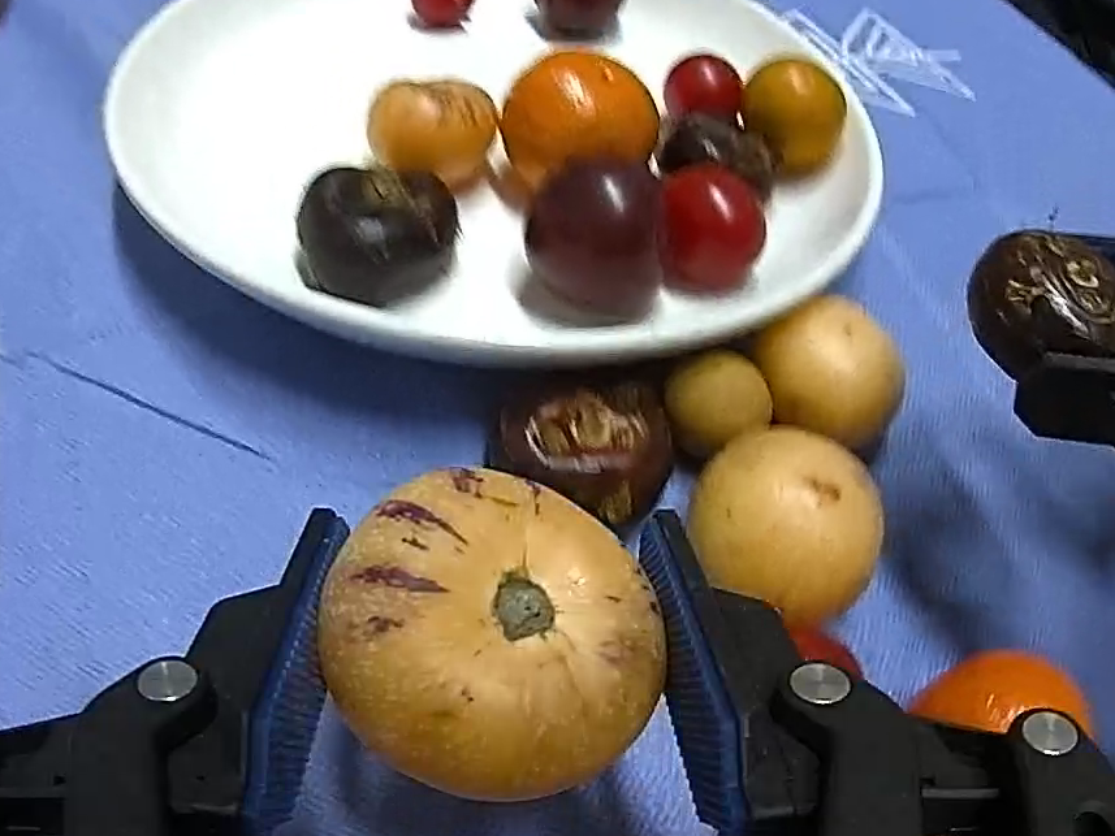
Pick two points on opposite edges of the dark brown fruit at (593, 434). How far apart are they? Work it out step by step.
True span ≈ 3.7 cm
Edges: (522, 398), (669, 473)
Span in pixels = √((669 - 522)² + (473 - 398)²) = 165 px
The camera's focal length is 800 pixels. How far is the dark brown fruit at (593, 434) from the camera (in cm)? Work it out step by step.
Depth = focal length × true span / span in pixels = 800 × 3.7 / 165 = 17.9 cm
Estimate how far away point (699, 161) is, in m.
0.230
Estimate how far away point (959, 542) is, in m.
0.183
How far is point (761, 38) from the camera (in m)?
0.301
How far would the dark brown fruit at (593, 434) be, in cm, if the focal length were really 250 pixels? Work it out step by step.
Depth = focal length × true span / span in pixels = 250 × 3.7 / 165 = 5.6 cm
